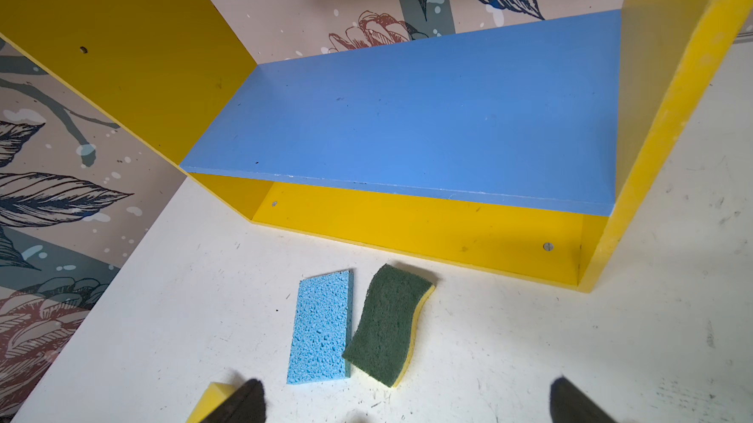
- Along the tool's pointing axis, how far past the tip is the dark-green scouring sponge seen at (381,347)?
- 158 mm.
- Looking down from my wrist, is the blue sponge seen at (324,292) off to my left? Reply YES or NO.
- YES.
- How far does the TCP still need to travel forward to reach the level of the blue sponge seen at (324,292)?
- 234 mm.
- To get my fingers lined up with the dark-green scouring sponge seen at (381,347), which way and how far do I move sideways?
- Left: 29 mm.
